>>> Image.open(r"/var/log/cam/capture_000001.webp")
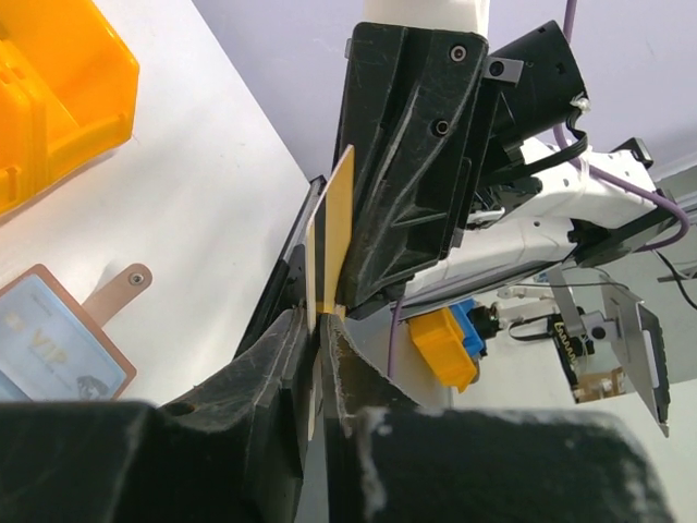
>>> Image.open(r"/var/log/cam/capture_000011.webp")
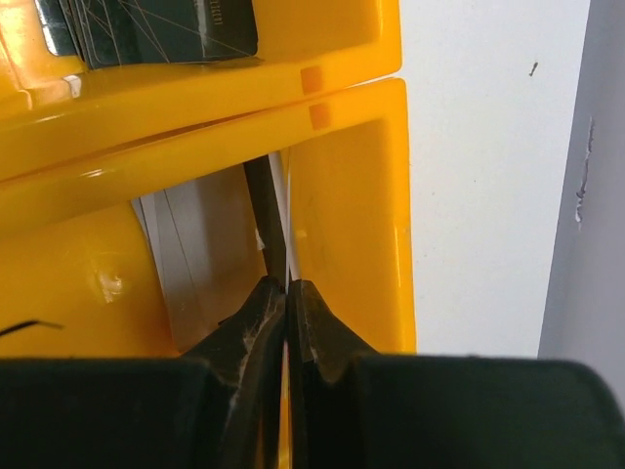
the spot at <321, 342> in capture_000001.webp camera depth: 11.4 centimeters.
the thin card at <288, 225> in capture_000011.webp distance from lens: 18.5 centimeters.
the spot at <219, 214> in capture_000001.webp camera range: 52.0 centimeters.
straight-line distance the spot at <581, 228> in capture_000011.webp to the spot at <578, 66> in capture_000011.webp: 16.0 centimeters.
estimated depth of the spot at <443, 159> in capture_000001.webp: 20.6 centimeters.
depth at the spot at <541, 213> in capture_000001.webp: 42.5 centimeters.
